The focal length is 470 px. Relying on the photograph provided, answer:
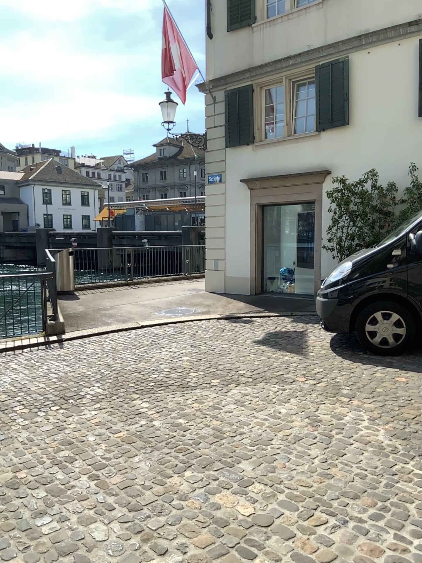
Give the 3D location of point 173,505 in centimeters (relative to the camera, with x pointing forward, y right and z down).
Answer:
(252, -21, 122)

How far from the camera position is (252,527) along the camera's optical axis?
2.31 metres

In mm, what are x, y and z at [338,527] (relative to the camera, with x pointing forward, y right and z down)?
(2277, 616, 1207)

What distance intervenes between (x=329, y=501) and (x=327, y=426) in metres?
1.01

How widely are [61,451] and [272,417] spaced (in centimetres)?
158

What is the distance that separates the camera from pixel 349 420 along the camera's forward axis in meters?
3.60

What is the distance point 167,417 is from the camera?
12.3ft

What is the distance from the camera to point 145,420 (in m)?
3.73

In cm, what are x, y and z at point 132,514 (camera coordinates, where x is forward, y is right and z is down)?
(246, -42, 123)

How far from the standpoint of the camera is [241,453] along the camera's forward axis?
310 centimetres

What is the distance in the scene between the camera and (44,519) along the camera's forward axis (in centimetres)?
246

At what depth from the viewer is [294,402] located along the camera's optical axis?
3.99m

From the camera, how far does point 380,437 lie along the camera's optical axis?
10.8 feet

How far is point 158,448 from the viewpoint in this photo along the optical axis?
3.22 metres
